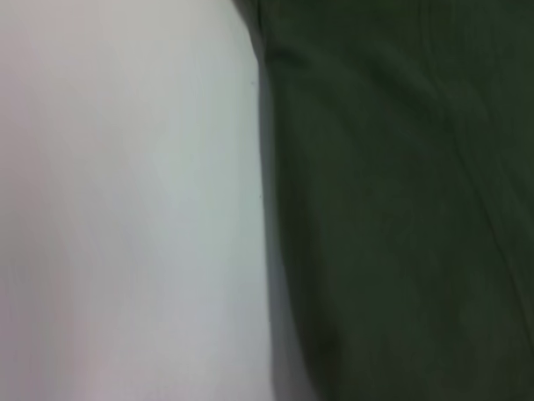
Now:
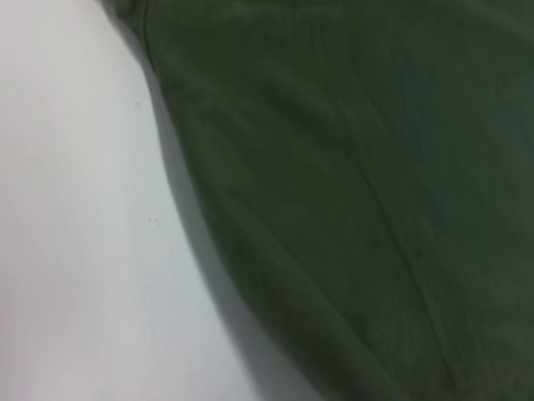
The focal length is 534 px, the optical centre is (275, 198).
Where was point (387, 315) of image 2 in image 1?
[478, 302]
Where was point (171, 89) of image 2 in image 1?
[276, 54]
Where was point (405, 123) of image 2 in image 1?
[504, 108]
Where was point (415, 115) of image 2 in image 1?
[515, 101]
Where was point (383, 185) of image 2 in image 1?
[479, 169]
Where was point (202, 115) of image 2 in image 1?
[304, 83]
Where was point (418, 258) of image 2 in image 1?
[512, 248]
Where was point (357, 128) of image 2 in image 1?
[455, 109]
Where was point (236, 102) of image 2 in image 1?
[338, 72]
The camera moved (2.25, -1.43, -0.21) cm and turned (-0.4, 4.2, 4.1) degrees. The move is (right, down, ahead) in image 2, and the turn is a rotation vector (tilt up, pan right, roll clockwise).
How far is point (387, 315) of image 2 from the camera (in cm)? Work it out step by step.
Match in image 1: (478, 302)
Lens distortion: small
With the camera's turn undone = (478, 302) rotated by (0.4, -4.2, -4.1) degrees = (441, 283)
Disparity in x = 441 − 387 = 54 px
Pixels from centre = 441 − 275 = 166 px
Depth = (focal length × move right − pixels from centre × move ahead) / disparity = (534 × 2.25 − 166 × (-0.21)) / 54 = (1201.5 − (-34.86)) / 54 = 1236.36 / 54 = 22.9 cm
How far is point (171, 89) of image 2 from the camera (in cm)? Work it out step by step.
Match in image 1: (276, 54)
Lens distortion: small
With the camera's turn undone = (276, 54) rotated by (0.4, -4.2, -4.1) degrees = (226, 51)
Disparity in x = 226 − 171 = 55 px
Pixels from centre = 226 − 275 = -49 px
Depth = (focal length × move right − pixels from centre × move ahead) / disparity = (534 × 2.25 − (-49) × (-0.21)) / 55 = (1201.5 − 10.29) / 55 = 1191.21 / 55 = 21.7 cm
